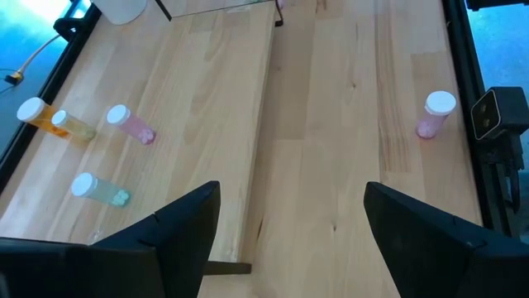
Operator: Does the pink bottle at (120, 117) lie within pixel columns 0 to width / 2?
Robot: yes
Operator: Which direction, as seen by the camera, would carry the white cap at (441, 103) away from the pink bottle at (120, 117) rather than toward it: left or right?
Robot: right
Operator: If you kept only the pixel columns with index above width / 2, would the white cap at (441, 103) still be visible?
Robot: yes
